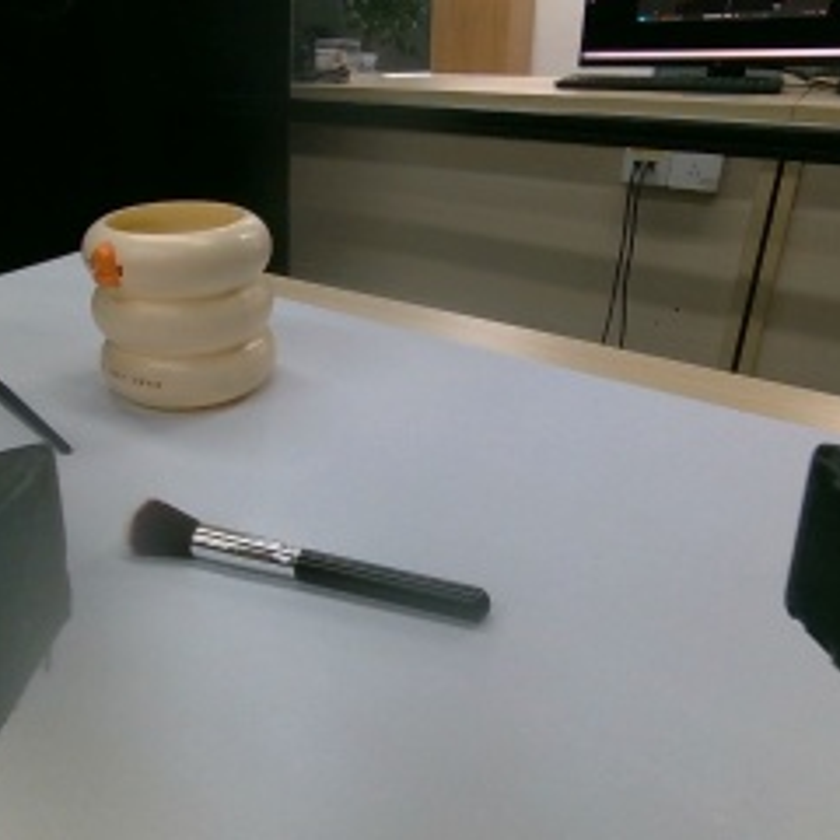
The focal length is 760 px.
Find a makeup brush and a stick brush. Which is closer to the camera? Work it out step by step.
Makeup brush: at (309, 565), depth: about 29.0 cm
Stick brush: at (15, 407), depth: about 42.6 cm
Comparison: 29.0 < 42.6
Closer to the camera: makeup brush
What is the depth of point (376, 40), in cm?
229.5
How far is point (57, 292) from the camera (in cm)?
61.8
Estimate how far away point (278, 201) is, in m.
1.556
